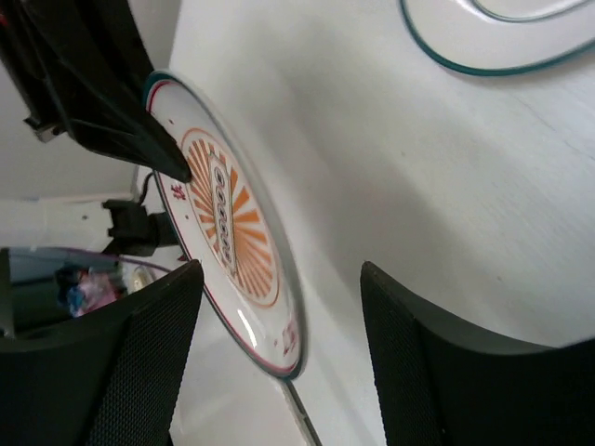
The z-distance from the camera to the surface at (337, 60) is 33.7 cm.
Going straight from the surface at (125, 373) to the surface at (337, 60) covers 32.6 cm.
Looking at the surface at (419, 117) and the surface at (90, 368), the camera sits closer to the surface at (90, 368).
